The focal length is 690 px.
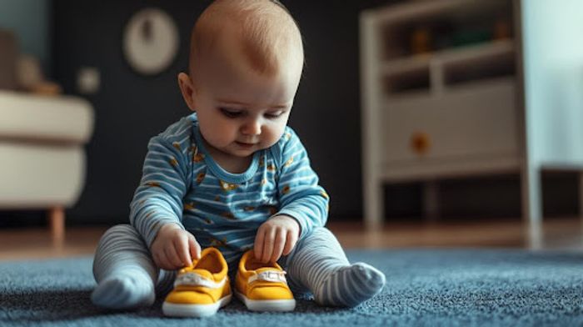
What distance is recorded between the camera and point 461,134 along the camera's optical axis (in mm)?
2426

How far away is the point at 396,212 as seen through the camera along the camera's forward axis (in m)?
3.20

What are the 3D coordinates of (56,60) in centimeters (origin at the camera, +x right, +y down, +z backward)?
(-135, -59, -393)

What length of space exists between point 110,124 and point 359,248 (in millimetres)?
2513

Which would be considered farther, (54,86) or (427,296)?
(54,86)

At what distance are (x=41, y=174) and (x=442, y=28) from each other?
1630mm

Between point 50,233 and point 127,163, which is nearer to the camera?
point 50,233

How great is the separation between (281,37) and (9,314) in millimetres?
328

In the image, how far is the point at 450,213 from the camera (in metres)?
3.06

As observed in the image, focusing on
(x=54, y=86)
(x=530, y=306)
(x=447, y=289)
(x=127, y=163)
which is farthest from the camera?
(x=127, y=163)

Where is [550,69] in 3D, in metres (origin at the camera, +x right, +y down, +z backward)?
(0.90, -0.32, -2.38)

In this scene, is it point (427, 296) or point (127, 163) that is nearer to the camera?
point (427, 296)

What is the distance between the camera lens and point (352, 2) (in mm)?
3162

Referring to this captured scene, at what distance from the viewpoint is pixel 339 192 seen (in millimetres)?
3113

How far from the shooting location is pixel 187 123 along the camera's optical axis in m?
0.72

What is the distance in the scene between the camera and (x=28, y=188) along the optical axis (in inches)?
88.3

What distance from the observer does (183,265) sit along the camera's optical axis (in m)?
0.60

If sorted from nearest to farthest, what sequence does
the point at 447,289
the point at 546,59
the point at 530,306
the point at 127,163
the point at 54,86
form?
1. the point at 530,306
2. the point at 447,289
3. the point at 546,59
4. the point at 54,86
5. the point at 127,163

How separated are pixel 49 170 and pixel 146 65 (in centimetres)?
144

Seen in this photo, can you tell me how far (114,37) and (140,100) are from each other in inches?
16.9

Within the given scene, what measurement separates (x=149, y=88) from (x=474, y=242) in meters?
2.44

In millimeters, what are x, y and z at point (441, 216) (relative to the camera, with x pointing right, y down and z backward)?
(671, 236, -3061)

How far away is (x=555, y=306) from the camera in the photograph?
0.59 meters
